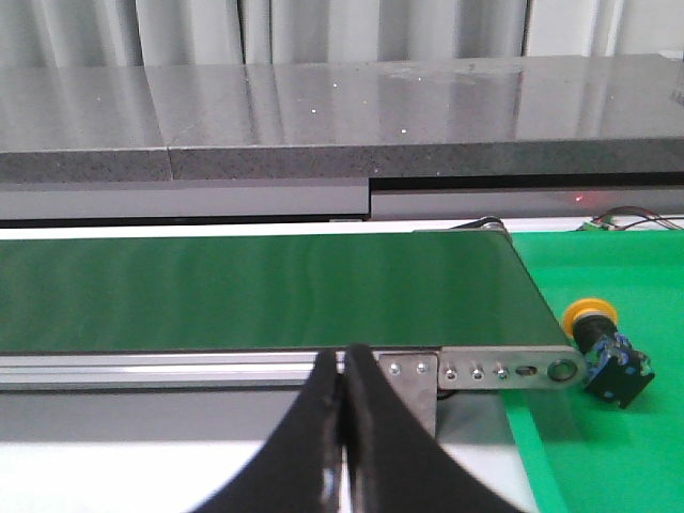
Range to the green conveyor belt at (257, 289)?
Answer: 370 mm
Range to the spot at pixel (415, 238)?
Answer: 427 mm
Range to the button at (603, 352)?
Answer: 342 mm
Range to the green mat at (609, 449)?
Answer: 315 mm
